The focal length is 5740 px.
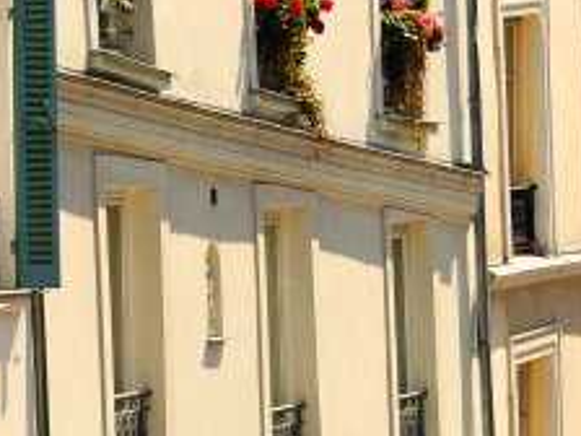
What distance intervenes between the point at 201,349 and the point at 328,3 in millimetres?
2591

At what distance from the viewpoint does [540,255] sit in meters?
41.0

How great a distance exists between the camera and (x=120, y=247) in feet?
103

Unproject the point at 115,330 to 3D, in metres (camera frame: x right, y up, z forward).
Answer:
(-0.95, -0.62, 31.36)

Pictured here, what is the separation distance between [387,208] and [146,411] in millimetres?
4575

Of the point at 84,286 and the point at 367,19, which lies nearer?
the point at 84,286

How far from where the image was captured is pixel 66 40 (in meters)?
29.5

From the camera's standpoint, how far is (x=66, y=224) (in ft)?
97.8

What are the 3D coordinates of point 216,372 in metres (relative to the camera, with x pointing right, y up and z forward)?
(-0.42, -0.87, 32.48)

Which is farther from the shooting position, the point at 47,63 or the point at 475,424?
the point at 475,424

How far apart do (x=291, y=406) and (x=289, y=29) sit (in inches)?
90.8

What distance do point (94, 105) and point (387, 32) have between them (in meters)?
6.26

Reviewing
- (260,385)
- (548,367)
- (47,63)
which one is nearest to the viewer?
(47,63)

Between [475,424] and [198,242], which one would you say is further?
[475,424]

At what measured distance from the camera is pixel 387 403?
35802 millimetres

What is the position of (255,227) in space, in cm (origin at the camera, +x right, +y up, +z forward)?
(-20, -5, 3317)

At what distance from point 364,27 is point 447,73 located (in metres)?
2.20

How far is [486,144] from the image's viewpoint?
3917 cm

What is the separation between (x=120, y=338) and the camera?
1238 inches

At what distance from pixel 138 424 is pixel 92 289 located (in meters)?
1.45

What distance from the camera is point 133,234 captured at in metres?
31.5

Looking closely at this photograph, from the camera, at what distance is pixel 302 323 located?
113ft

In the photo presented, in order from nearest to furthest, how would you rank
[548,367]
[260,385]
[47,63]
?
[47,63]
[260,385]
[548,367]
